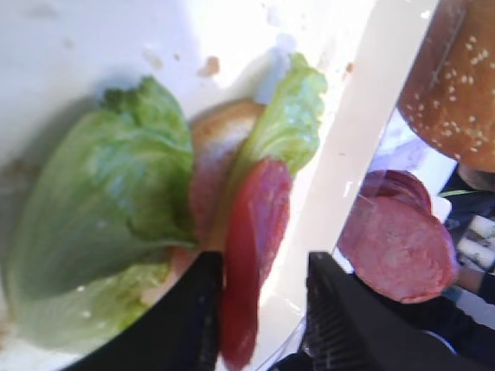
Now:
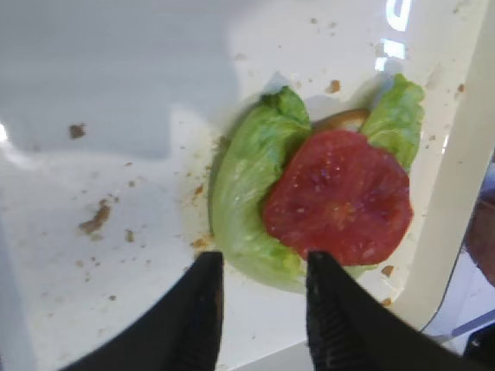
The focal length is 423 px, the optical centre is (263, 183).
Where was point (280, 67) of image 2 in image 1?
[127, 35]
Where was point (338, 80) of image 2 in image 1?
[217, 58]
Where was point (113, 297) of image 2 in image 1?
out of view
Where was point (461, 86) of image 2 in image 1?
[350, 64]
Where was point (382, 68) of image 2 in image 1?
[273, 42]
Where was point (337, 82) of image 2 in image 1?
[215, 60]
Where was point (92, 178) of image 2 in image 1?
out of view
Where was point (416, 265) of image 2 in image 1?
[287, 265]
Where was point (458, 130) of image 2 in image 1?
[341, 118]
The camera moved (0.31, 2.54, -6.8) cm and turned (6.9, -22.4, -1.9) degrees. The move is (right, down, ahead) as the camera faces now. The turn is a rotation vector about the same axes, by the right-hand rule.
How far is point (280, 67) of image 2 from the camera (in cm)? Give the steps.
In image 1: (127, 35)
Lens distortion: small
Without the rotation = (127, 35) rotated by (-6.9, 22.4, 1.9) degrees = (302, 94)
Shift in y = 94 - 67 = 27 px
Pixels from centre = 94 - 183 = -89 px
Depth = (focal length * move down - pixels from centre * move ahead) / shift = (423 * 2.54 - (-89) * (-6.8)) / 27 = (1074.42 - 605.2) / 27 = 469.22 / 27 = 17.4 cm
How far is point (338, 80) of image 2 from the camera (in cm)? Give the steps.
In image 1: (217, 58)
Lens distortion: small
Without the rotation = (217, 58) rotated by (-6.9, 22.4, 1.9) degrees = (388, 110)
Shift in x = 388 - 338 = 50 px
Pixels from centre = 388 - 263 = 125 px
Depth = (focal length * move right - pixels from centre * move ahead) / shift = (423 * 0.31 - 125 * (-6.8)) / 50 = (131.13 - (-850)) / 50 = 981.13 / 50 = 19.6 cm
